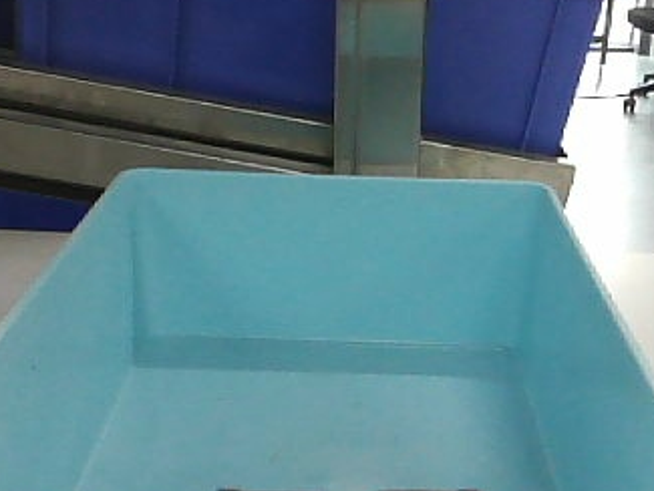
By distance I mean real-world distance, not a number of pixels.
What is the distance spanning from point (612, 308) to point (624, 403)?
0.152 ft

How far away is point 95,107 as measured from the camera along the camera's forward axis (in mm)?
784

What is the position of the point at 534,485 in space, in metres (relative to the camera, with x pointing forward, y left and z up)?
(0.457, -0.096, -0.112)

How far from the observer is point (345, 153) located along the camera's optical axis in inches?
29.44

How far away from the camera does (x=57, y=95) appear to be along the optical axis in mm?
783

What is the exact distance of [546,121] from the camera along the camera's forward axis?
31.87 inches

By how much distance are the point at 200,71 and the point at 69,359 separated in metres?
0.406

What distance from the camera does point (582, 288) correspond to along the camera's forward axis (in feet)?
1.477

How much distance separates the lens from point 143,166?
0.761 metres

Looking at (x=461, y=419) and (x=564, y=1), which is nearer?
(x=461, y=419)

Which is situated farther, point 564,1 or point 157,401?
point 564,1

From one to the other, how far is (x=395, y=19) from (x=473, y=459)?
349 millimetres

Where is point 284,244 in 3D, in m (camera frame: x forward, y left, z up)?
(0.564, 0.024, 0.000)

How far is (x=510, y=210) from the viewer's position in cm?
55.1

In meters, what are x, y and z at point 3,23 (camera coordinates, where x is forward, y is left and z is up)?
(0.843, 0.266, 0.182)

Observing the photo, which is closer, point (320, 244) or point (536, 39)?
point (320, 244)

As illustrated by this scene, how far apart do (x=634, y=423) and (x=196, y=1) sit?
0.541 m

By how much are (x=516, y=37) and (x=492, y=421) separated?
0.380 m

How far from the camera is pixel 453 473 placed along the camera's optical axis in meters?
0.467

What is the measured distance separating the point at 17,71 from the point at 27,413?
1.465 feet

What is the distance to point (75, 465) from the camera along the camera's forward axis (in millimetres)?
453

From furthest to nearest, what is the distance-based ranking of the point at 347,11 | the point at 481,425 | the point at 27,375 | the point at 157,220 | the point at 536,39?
the point at 536,39 → the point at 347,11 → the point at 157,220 → the point at 481,425 → the point at 27,375

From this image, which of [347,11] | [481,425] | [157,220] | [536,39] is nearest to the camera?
[481,425]
